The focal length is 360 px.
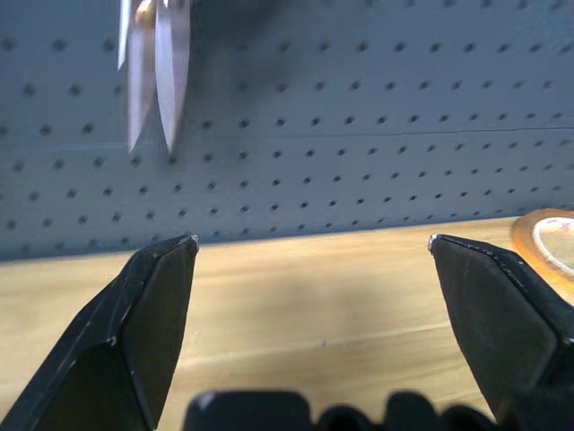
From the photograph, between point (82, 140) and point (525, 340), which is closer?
point (525, 340)

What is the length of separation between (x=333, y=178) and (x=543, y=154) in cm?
18.8

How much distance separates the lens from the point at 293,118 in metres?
0.24

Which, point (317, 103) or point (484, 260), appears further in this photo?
point (317, 103)

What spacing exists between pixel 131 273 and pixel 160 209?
216 millimetres

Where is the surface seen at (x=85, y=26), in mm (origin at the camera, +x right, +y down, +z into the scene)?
(-108, -105, 189)

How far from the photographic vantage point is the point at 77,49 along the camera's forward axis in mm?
198

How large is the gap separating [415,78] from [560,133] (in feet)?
0.50

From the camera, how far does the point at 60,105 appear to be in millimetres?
220

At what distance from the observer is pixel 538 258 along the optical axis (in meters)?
0.30

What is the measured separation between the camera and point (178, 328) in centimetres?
8.7

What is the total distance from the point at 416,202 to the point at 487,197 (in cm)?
7.2

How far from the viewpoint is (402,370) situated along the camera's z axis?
0.741 ft

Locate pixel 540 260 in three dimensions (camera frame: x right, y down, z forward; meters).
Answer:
(0.220, 0.035, 0.303)

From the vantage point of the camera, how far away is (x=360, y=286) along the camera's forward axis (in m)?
0.27

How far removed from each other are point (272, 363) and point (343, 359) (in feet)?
0.15

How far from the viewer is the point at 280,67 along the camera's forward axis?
219 mm

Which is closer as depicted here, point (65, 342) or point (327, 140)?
point (65, 342)

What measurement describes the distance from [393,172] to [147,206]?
0.20m

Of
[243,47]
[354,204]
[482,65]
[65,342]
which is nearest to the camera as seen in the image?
[65,342]

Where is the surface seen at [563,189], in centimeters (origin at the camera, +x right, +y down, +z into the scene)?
(26.8, -3.0, 33.7)

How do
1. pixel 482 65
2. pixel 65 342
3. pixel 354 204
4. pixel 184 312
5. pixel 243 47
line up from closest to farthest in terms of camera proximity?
pixel 65 342
pixel 184 312
pixel 243 47
pixel 482 65
pixel 354 204

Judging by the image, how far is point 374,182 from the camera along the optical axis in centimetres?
29.4
